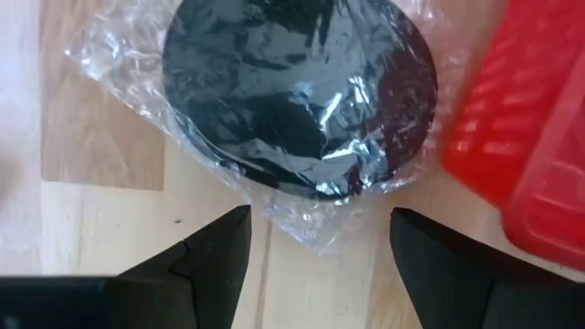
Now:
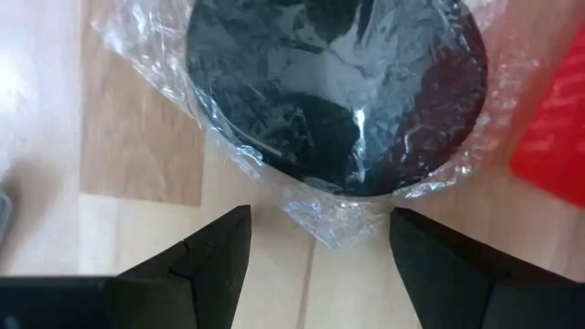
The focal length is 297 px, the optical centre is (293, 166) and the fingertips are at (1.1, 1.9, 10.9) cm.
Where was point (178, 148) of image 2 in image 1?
[140, 134]
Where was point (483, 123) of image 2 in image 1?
[434, 123]
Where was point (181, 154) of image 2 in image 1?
[143, 140]
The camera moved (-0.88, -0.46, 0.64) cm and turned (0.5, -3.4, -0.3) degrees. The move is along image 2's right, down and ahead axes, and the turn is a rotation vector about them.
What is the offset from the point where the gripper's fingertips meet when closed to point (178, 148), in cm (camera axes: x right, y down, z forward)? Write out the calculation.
Match in image 1: (140, 134)
Lens distortion: small
With the camera's turn undone = (140, 134) rotated by (-0.5, 3.4, 0.3) degrees = (162, 137)
Shift in x = 162 - 178 = -16 px
Pixels from centre = 162 - 293 = -131 px
Depth = (focal length * move right - pixels from centre * move ahead) / shift = (297 * (-0.88) - (-131) * 0.64) / (-16) = (-261.36 - (-83.84)) / (-16) = -177.52 / (-16) = 11.1 cm
Right of the camera = (x - centre x) * depth / focal length = (178 - 293) * 11.1 / 297 = -4.3 cm
Down from the camera = (y - centre y) * depth / focal length = (148 - 166) * 11.1 / 297 = -0.7 cm
From the fingertips = (right, down, depth) - fingertips = (-4.3, -0.7, 11.1) - (1.1, 1.9, 10.9) = (-5.4, -2.6, 0.2) cm
Is that point where the fingertips would close? no
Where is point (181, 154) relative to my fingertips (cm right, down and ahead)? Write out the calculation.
Match in image 1: (143, 140)
Lens distortion: small
With the camera's turn undone = (143, 140) rotated by (-0.5, 3.4, 0.3) degrees = (165, 143)
Shift in x = 165 - 181 = -16 px
Pixels from centre = 165 - 293 = -128 px
Depth = (focal length * move right - pixels from centre * move ahead) / shift = (297 * (-0.88) - (-128) * 0.64) / (-16) = (-261.36 - (-81.92)) / (-16) = -179.44 / (-16) = 11.2 cm
Right of the camera = (x - centre x) * depth / focal length = (181 - 293) * 11.2 / 297 = -4.2 cm
Down from the camera = (y - centre y) * depth / focal length = (154 - 166) * 11.2 / 297 = -0.5 cm
From the fingertips = (right, down, depth) - fingertips = (-4.2, -0.5, 11.2) - (1.1, 1.9, 10.9) = (-5.3, -2.4, 0.3) cm
Is that point where the fingertips would close? no
